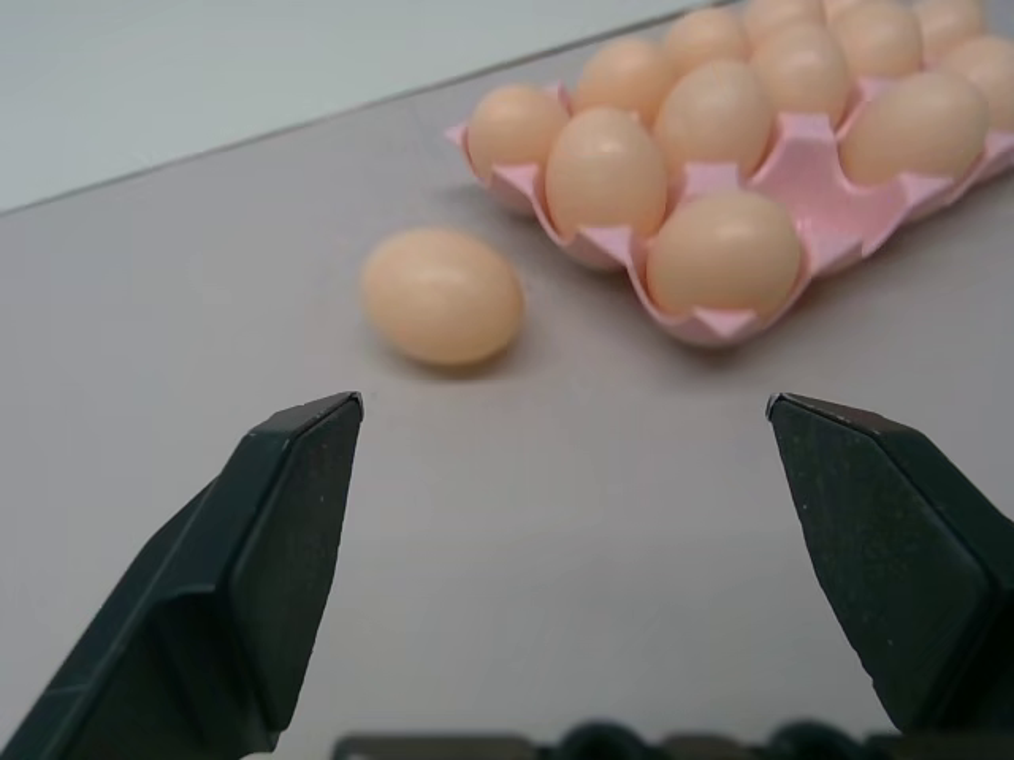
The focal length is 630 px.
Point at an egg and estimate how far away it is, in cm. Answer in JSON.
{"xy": [444, 296], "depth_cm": 16.9}
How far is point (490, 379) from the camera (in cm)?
18.4
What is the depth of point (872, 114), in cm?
20.2
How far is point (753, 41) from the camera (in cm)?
26.1
